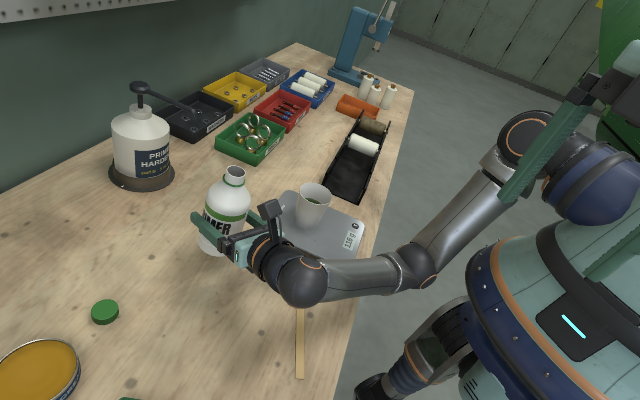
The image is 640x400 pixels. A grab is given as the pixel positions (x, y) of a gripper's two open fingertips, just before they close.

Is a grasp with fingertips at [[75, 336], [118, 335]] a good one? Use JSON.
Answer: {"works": false, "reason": "misses"}

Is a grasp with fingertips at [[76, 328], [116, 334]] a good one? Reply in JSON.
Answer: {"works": false, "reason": "misses"}

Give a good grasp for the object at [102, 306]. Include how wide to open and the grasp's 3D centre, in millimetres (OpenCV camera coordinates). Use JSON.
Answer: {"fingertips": [[82, 320], [127, 308]], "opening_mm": 59, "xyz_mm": [-330, 176, 534]}

